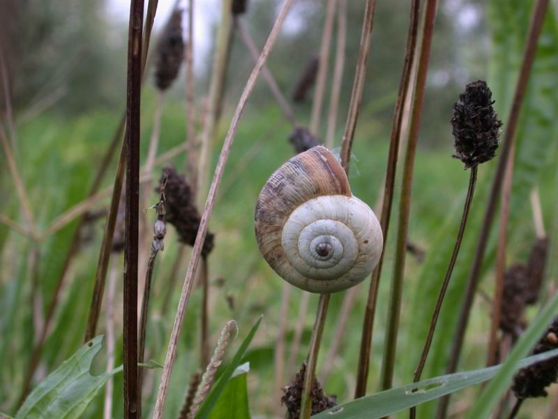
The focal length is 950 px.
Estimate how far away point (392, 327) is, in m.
0.14
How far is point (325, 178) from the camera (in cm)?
13.0
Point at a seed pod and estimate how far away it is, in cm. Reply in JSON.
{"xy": [475, 125], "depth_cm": 12.1}
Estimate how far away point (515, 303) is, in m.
0.19
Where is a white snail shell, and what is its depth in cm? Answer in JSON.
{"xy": [316, 225], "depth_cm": 13.0}
